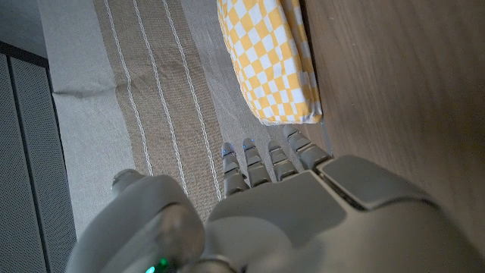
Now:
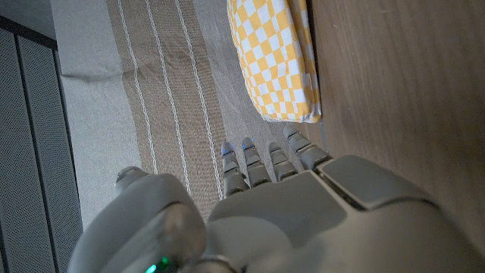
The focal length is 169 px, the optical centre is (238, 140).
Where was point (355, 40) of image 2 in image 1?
[356, 29]
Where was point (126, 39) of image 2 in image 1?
[118, 52]
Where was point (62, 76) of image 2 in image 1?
[54, 93]
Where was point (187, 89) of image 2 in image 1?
[182, 99]
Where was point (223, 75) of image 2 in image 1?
[218, 82]
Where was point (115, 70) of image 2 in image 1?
[108, 85]
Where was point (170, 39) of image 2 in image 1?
[162, 49]
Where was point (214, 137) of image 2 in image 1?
[211, 145]
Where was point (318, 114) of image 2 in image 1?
[319, 113]
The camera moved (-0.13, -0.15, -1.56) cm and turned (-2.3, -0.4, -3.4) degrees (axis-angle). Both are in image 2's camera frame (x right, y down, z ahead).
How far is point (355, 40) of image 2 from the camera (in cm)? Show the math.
In image 1: (356, 29)
Lens distortion: small, but non-square pixels can throw off triangulation
Estimated depth ≈ 15.2 cm
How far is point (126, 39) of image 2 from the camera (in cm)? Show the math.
In image 1: (118, 52)
Lens distortion: small, but non-square pixels can throw off triangulation
Estimated depth ≈ 62.6 cm
